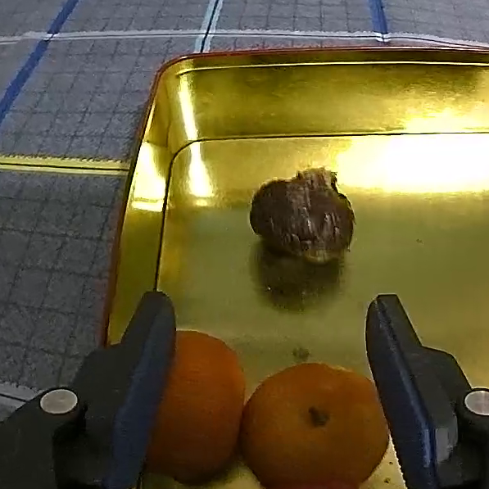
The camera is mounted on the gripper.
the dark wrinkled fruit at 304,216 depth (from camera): 16.7 centimetres
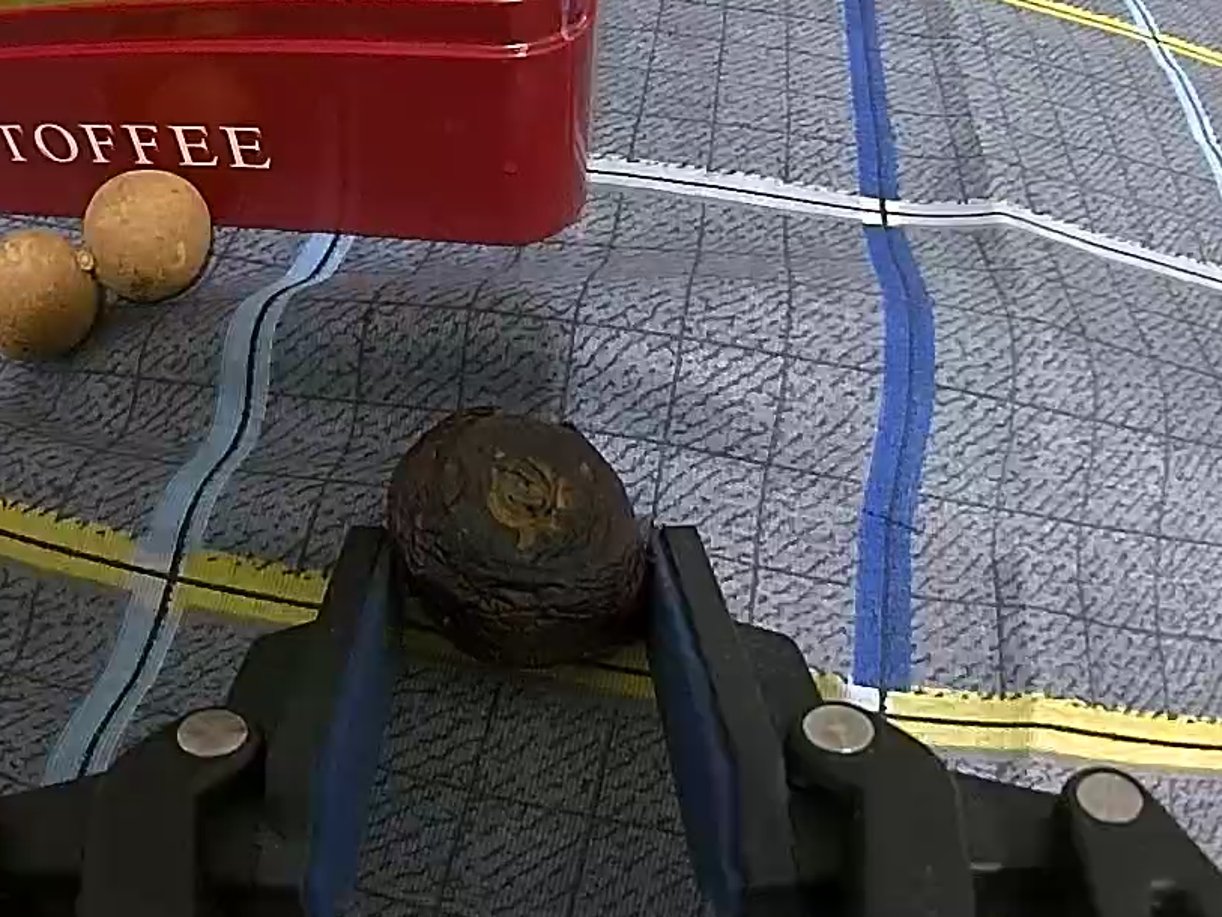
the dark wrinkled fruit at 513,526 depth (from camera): 11.1 centimetres
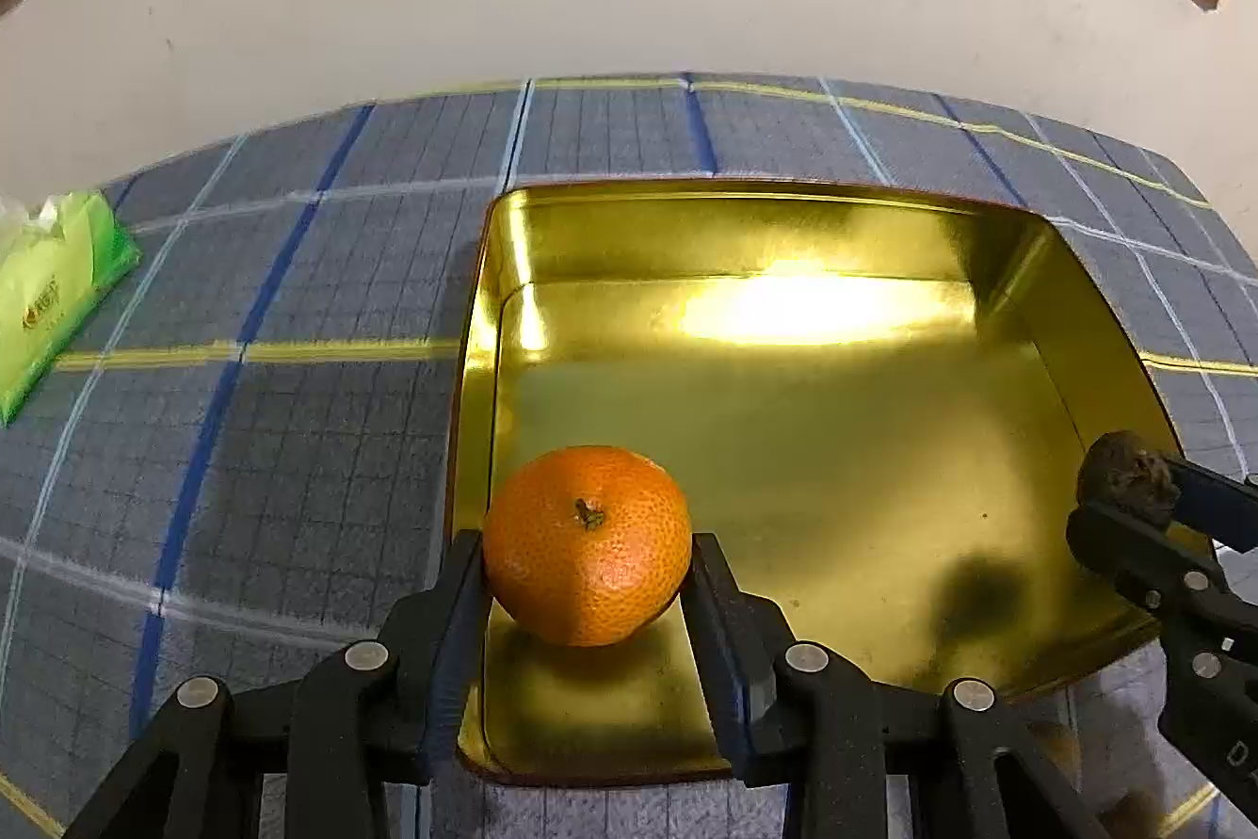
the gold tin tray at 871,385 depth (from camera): 19.8 centimetres
